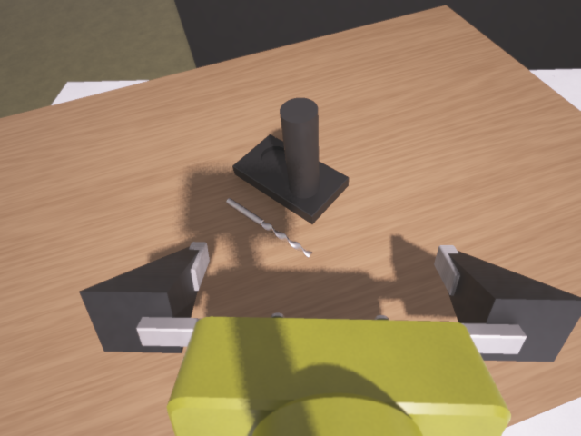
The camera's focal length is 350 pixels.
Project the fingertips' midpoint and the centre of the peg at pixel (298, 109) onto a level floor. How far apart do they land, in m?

roughly 0.07 m

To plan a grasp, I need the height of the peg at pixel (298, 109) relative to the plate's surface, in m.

roughly 0.06 m

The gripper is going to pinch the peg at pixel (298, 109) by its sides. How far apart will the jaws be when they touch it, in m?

roughly 0.02 m

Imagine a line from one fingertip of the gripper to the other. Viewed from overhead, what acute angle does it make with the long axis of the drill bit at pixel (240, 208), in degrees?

roughly 37 deg

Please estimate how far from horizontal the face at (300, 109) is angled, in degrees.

roughly 0 deg

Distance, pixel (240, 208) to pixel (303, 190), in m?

roughly 0.05 m

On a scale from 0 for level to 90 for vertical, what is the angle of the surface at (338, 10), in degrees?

roughly 90 deg

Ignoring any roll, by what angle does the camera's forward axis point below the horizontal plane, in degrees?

roughly 56 deg

